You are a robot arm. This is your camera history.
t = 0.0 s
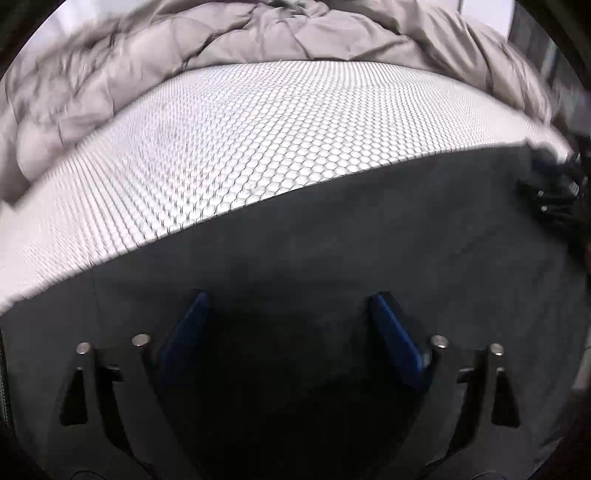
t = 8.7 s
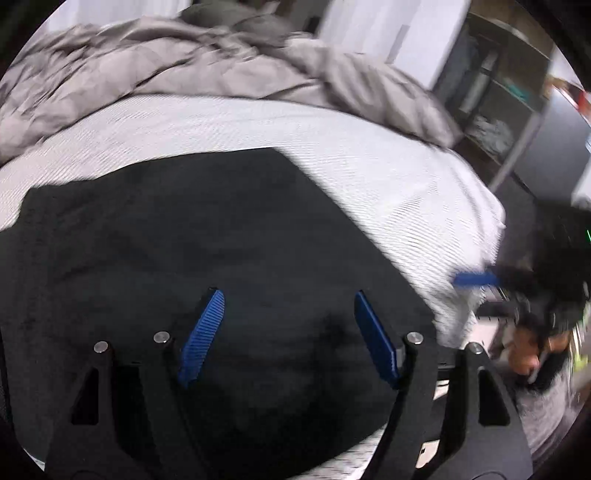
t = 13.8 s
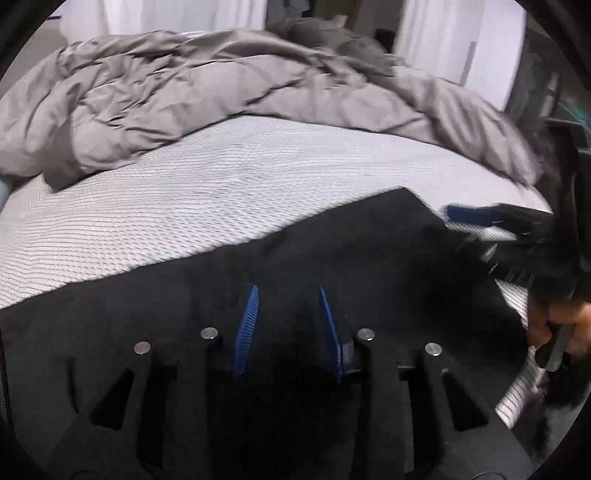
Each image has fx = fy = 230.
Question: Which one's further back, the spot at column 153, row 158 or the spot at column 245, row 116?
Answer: The spot at column 245, row 116 sits farther back.

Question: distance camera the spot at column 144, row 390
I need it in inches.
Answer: Somewhere near 1.9 inches.

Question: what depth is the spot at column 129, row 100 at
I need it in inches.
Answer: The camera is 13.8 inches from the spot at column 129, row 100.

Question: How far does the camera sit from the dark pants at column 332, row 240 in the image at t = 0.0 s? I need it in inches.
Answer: Maybe 6.2 inches.

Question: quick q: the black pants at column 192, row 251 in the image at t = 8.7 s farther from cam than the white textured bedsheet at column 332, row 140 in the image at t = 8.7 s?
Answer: no

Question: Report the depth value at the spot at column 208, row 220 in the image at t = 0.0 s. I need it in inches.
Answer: The depth is 6.8 inches.

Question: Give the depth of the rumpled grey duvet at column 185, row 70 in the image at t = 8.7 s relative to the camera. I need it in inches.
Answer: Estimated at 17.6 inches.

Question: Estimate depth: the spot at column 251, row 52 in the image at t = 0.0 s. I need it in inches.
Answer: Close to 13.0 inches.

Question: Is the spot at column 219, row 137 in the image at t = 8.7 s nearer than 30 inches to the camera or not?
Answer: yes

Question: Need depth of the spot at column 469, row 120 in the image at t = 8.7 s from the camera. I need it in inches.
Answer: Its depth is about 57.4 inches.

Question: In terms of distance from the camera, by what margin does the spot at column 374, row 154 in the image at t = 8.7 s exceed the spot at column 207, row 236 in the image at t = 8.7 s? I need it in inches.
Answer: by 11.3 inches

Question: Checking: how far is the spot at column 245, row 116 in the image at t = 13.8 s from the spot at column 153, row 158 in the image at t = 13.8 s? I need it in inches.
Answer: I get 10.7 inches.

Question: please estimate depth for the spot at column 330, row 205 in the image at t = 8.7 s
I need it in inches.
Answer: Roughly 10.6 inches.

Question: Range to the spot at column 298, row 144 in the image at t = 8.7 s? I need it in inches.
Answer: Maybe 16.4 inches.

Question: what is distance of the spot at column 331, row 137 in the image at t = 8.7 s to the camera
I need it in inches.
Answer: Close to 18.8 inches.

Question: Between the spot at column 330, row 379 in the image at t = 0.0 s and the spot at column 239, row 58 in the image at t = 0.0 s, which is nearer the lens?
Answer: The spot at column 330, row 379 in the image at t = 0.0 s is in front.

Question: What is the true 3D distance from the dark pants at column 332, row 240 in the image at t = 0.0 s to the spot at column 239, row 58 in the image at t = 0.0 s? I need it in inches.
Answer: That's roughly 16.1 inches.

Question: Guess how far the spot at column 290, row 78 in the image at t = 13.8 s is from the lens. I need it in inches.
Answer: About 20.3 inches.

